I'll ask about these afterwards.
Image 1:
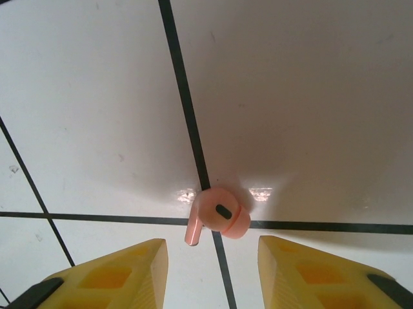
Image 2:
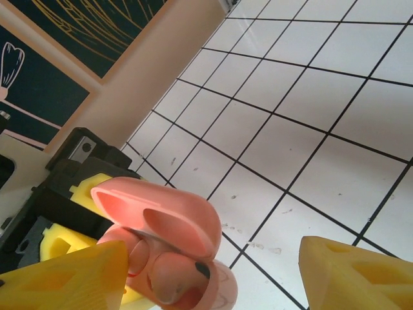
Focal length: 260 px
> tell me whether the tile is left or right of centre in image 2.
right
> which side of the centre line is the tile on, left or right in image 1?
left
